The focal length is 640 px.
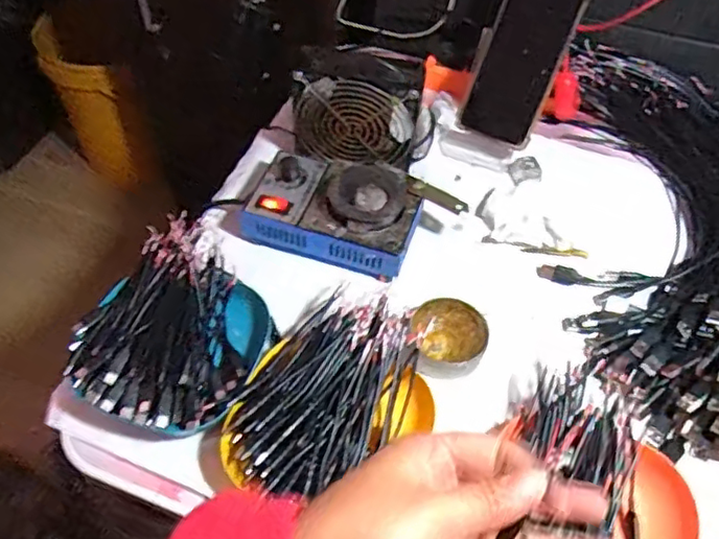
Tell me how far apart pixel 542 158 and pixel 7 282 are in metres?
1.23

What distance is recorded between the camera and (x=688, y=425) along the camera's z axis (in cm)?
49.0

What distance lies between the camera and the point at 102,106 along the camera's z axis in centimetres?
129.9

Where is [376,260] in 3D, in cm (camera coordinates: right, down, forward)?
(1.5, -0.8, 56.6)

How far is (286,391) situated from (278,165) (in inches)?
9.11

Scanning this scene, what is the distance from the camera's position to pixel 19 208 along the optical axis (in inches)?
55.24

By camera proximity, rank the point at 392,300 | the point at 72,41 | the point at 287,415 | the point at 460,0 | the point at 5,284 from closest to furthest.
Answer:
the point at 287,415, the point at 392,300, the point at 460,0, the point at 72,41, the point at 5,284

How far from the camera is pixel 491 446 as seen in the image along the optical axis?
0.31m

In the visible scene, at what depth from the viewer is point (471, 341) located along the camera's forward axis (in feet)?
1.72

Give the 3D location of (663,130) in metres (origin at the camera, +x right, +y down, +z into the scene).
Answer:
(0.326, -0.150, 0.696)

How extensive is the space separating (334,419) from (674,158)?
471mm

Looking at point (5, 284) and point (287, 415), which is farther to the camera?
point (5, 284)

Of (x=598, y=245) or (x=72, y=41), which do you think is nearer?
(x=598, y=245)

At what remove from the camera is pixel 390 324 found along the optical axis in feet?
1.63

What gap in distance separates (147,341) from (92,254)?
1095 mm

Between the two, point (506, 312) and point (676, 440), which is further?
point (506, 312)

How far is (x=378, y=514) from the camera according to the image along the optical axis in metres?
0.27

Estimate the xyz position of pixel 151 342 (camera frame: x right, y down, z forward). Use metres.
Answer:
(-0.161, 0.056, 0.492)

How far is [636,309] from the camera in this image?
553 millimetres

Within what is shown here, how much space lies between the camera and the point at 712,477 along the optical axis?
18.85 inches

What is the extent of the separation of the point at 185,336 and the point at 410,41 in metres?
0.46

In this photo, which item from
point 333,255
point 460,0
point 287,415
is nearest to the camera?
point 287,415

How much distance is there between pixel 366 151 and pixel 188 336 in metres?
0.25
